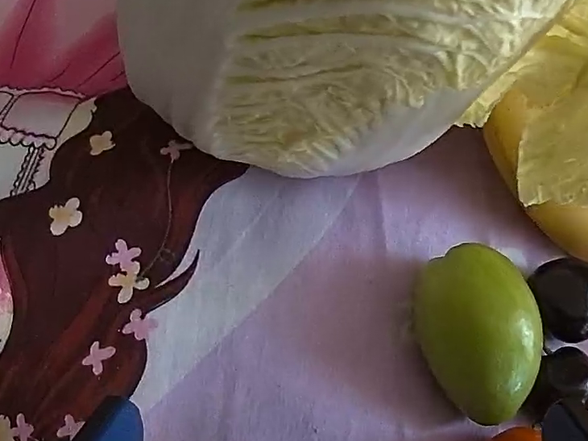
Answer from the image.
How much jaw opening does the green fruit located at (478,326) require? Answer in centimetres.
3.6 centimetres

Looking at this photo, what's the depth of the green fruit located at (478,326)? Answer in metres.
0.132 metres

